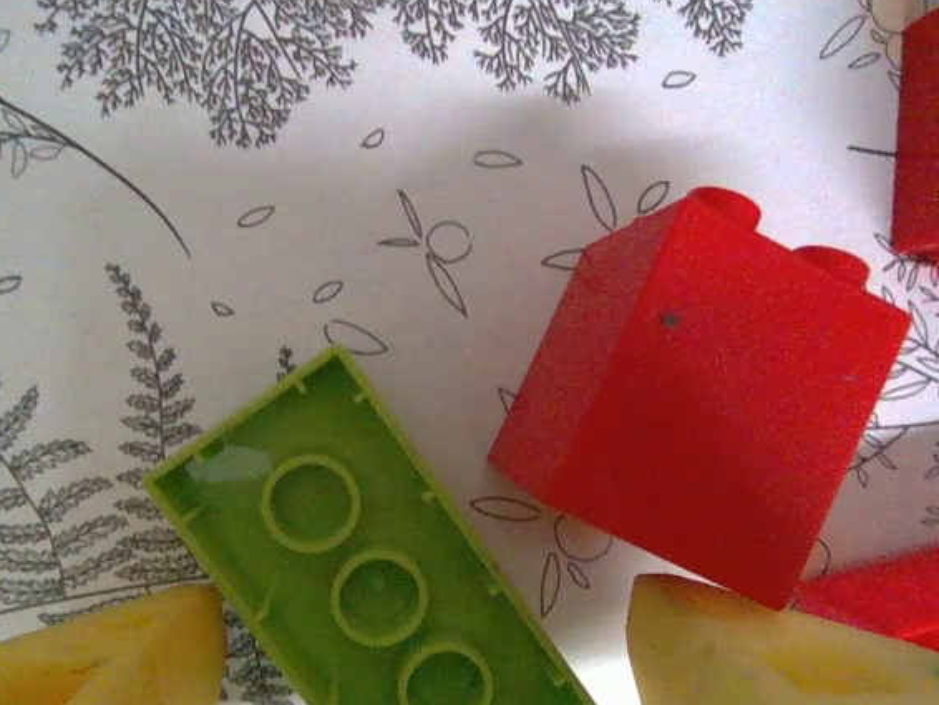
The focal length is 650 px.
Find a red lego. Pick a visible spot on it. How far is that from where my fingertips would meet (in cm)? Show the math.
Where the fingertips would meet: pixel (426, 612), depth ≈ 9.4 cm
Red lego: pixel (699, 400), depth ≈ 7.2 cm
Ahead = object depth − fingertip depth = 7.2 − 9.4 = -2.2 cm
Right of the fingertips ≈ 3.0 cm
Down from the fingertips ≈ -3.2 cm
Total distance = √(ahead² + right² + down²) = √((-2.2)² + 3.0² + (-3.2)²) = 4.9 cm
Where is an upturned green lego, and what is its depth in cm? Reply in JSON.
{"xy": [377, 599], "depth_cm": 8.9}
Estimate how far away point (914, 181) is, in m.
0.10
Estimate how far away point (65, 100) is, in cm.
9.5
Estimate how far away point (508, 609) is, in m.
0.09
